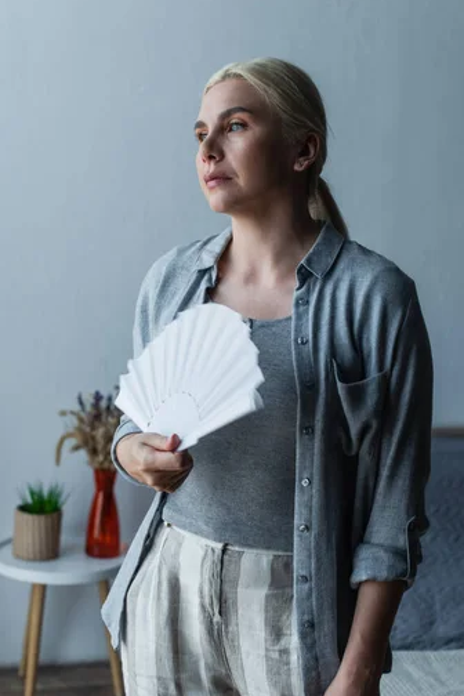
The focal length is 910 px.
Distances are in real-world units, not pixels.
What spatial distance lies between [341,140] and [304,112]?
142 cm

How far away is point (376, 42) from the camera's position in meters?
2.58

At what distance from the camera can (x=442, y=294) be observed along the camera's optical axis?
270 centimetres

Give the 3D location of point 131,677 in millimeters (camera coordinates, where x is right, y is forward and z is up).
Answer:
(-132, 1214, -436)

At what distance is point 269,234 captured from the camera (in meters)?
1.24

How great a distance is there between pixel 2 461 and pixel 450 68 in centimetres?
171

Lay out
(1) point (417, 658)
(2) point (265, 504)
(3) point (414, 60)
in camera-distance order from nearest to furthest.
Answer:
1. (2) point (265, 504)
2. (1) point (417, 658)
3. (3) point (414, 60)

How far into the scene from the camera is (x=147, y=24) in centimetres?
250

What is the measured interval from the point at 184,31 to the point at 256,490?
5.69 feet

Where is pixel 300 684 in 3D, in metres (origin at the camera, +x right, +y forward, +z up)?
(0.08, 1.12, -0.41)

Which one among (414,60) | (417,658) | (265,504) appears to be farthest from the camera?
(414,60)

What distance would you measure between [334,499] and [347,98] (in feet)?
5.64

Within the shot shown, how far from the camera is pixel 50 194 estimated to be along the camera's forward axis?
254 cm

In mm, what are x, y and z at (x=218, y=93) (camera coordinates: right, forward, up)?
(-18, 1221, 343)

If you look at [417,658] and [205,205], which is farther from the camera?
[205,205]

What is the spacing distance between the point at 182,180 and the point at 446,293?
84 centimetres

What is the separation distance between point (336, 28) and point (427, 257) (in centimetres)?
70

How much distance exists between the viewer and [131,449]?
117 centimetres

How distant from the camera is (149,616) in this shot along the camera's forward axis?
1183 millimetres

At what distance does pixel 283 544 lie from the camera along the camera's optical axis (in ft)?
3.77

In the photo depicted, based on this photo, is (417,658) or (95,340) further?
(95,340)

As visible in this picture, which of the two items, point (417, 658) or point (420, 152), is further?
point (420, 152)

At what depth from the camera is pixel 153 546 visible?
1.24 m
